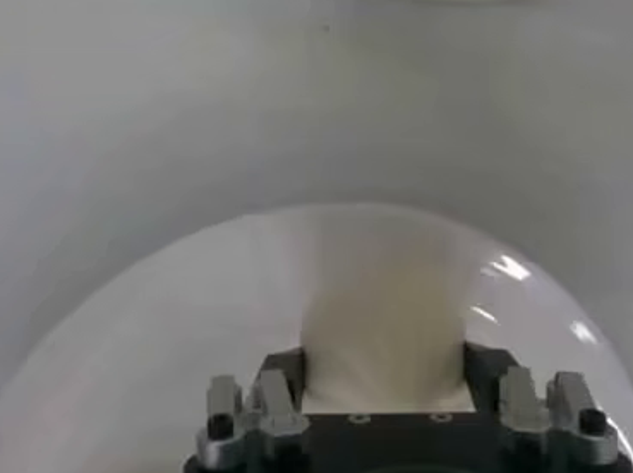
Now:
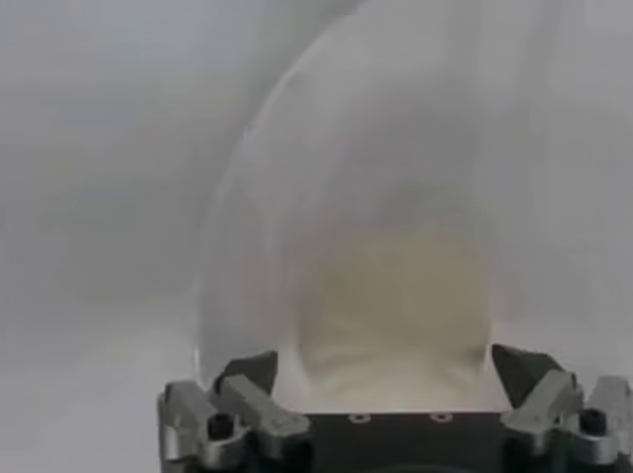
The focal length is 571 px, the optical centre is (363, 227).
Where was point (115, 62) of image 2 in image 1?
out of view
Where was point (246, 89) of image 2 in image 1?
[29, 322]
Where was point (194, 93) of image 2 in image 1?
out of view
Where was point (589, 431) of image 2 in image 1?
on the gripper
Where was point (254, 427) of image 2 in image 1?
on the gripper
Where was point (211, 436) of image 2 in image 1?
on the gripper
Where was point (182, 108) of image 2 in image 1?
out of view
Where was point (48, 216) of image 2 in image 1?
out of view
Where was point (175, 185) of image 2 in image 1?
out of view
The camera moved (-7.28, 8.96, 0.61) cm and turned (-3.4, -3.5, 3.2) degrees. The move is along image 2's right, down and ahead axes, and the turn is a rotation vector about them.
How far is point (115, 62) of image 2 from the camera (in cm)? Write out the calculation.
Same point in image 1: out of view, so can't triangulate
Depth ≈ 22.9 cm
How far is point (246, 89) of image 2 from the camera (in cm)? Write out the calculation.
Same point in image 1: (29, 322)
Lens distortion: small
Without the rotation = (29, 322) rotated by (3.4, 3.5, -3.2) degrees = (81, 302)
Shift in y = 302 - 89 = 213 px
Pixels from centre = 302 - 227 = 75 px
Depth = (focal length * move down - pixels from centre * move ahead) / shift = (571 * 8.96 - 75 * 0.61) / 213 = (5116.16 - 45.75) / 213 = 5070.41 / 213 = 23.8 cm
